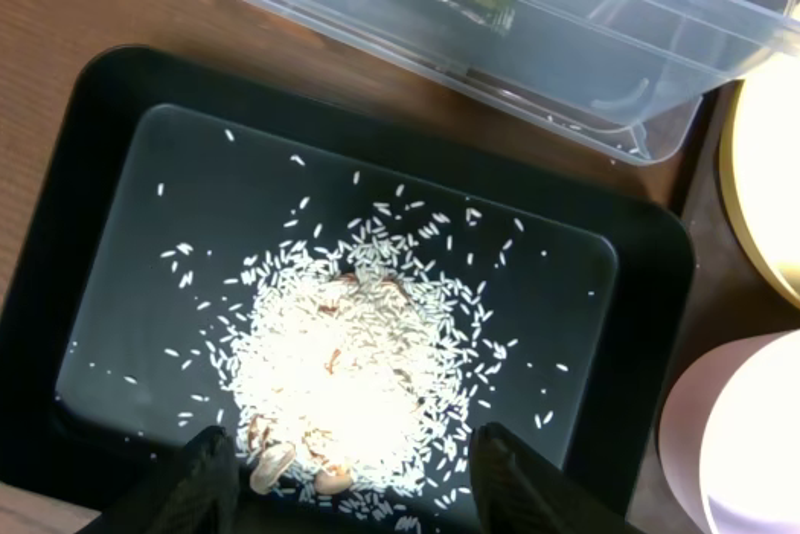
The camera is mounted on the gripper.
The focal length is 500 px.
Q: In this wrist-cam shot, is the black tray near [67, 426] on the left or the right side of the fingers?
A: left
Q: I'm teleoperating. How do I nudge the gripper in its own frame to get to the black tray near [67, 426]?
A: left 13.3 cm, then down 9.5 cm, then forward 10.7 cm
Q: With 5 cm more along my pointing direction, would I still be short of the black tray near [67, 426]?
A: yes
